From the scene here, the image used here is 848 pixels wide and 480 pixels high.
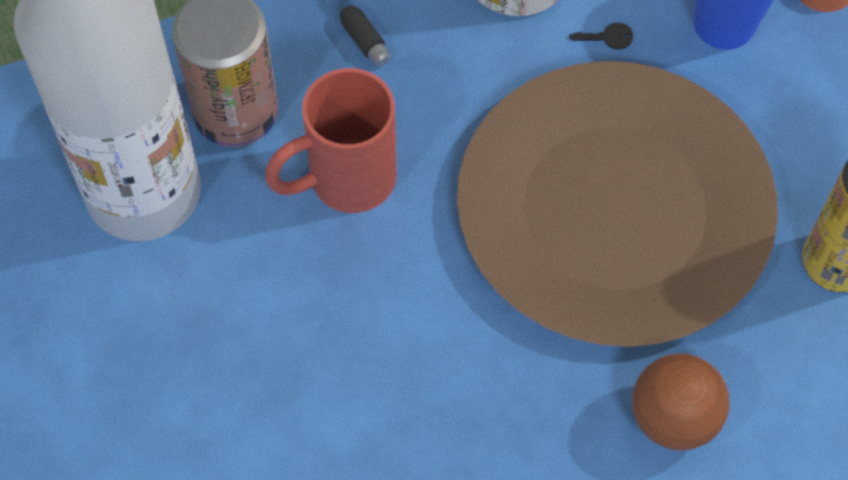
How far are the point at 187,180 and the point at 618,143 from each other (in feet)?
1.07

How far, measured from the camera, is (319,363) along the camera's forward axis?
1.15 m

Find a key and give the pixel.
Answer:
(608, 36)

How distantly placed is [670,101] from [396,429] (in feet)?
1.09

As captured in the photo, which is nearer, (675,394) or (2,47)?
(675,394)

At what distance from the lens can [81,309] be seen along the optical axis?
116.4 cm

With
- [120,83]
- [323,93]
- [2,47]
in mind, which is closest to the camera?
[120,83]

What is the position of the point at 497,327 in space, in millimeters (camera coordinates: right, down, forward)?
(53, 64, 1159)

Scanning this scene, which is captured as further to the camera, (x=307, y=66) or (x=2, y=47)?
(x=2, y=47)

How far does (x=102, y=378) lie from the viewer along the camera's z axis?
1.14 metres

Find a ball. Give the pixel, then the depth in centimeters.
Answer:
[680,402], 106.7 centimeters

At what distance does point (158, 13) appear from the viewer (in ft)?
6.09

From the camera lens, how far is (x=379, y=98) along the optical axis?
3.780 feet

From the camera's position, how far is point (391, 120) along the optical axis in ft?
3.67

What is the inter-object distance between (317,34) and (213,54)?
0.17 meters

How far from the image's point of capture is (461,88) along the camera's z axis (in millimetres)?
1247

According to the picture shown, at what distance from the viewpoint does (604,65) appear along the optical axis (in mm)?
1234

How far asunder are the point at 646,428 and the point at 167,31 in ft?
1.63

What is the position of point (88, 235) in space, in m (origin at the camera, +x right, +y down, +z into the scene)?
(-0.250, -0.003, 1.190)
